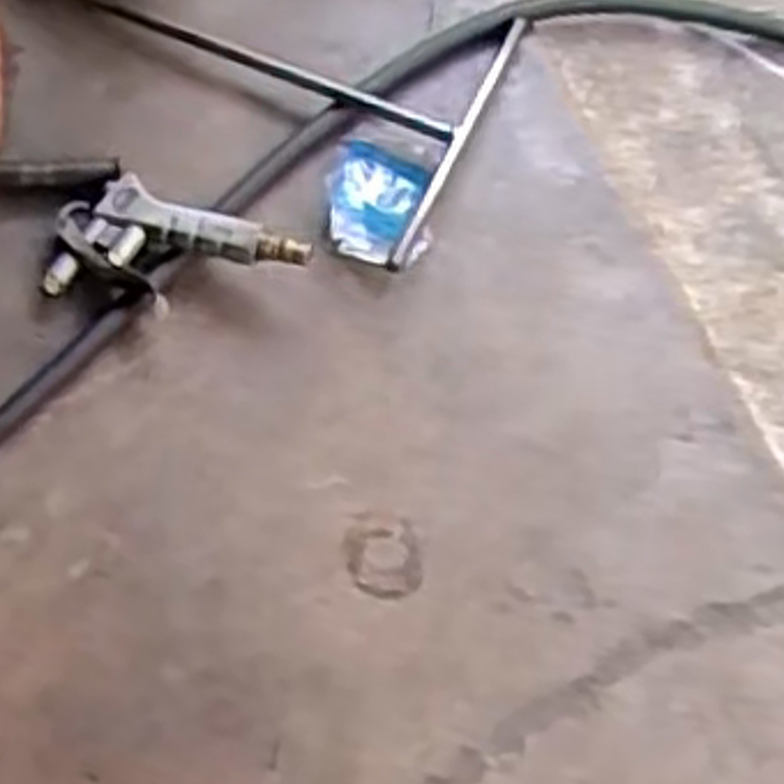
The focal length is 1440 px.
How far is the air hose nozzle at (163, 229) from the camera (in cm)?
73.3
